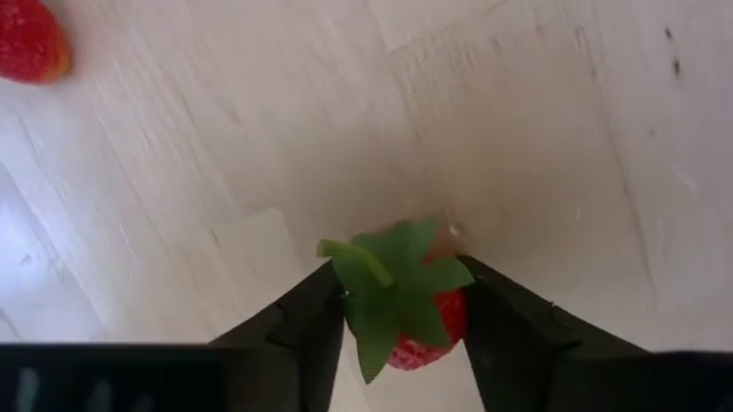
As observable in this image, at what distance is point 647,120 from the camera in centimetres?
8.3

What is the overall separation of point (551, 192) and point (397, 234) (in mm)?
40

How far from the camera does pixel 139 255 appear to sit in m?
0.12

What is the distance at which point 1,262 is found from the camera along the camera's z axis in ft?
0.46

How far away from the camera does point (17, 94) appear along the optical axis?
0.378ft

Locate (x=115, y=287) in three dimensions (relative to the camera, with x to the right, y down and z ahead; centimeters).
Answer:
(-9.2, 2.8, 13.2)

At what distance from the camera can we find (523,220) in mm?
95

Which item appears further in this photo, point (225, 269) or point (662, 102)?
point (225, 269)

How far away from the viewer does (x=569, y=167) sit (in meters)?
0.09

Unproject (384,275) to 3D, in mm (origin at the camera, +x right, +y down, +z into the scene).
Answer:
(4, 16, 92)

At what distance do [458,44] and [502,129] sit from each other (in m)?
0.02

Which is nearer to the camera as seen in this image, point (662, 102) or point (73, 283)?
point (662, 102)

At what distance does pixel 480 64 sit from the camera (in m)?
0.09

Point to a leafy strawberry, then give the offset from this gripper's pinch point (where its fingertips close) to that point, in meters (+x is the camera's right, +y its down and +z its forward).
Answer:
[414, 309], offset (0.001, 0.005, -0.020)

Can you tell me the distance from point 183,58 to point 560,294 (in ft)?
0.40

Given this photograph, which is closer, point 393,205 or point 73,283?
point 393,205

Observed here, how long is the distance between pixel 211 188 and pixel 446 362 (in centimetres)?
8.9

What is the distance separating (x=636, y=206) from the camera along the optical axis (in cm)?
8.9
